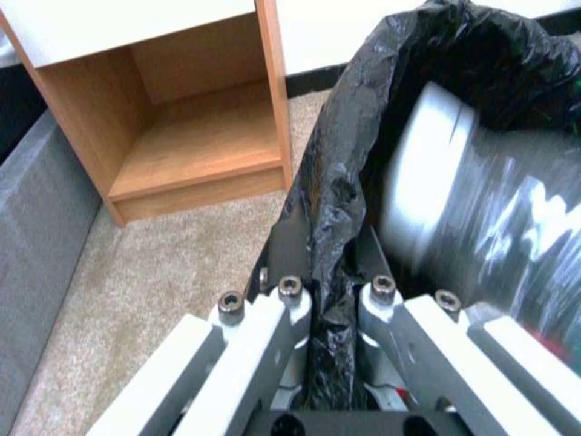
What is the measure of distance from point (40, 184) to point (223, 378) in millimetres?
639

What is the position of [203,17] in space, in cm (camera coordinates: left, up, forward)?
(12.8, 22.3, 43.5)

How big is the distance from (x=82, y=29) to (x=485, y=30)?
51.6cm

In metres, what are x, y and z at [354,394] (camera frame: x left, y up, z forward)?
(-0.019, -0.040, 0.088)

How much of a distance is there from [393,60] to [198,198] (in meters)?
0.560

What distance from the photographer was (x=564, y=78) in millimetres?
170

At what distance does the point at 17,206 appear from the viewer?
47.8cm

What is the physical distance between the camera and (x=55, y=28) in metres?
0.436

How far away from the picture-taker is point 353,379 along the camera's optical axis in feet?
0.289

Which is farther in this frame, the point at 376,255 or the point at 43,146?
the point at 43,146

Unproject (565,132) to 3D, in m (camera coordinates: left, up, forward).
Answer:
(-0.174, 0.041, 0.185)

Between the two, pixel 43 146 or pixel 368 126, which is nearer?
pixel 368 126

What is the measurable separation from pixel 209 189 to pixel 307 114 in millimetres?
324

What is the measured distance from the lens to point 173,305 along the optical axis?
19.98 inches

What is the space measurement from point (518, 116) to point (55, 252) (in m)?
0.688

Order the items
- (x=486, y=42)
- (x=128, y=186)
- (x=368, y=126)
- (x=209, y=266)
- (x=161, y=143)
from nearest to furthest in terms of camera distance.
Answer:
(x=368, y=126) < (x=486, y=42) < (x=209, y=266) < (x=128, y=186) < (x=161, y=143)

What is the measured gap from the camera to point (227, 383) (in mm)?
63

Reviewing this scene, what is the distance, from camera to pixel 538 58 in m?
0.165

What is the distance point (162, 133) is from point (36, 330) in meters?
0.394

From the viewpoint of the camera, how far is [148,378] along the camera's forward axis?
0.066 m

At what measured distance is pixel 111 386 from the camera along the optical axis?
0.440 metres

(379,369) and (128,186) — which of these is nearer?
(379,369)

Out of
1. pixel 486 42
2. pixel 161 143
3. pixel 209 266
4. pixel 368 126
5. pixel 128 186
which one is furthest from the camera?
pixel 161 143
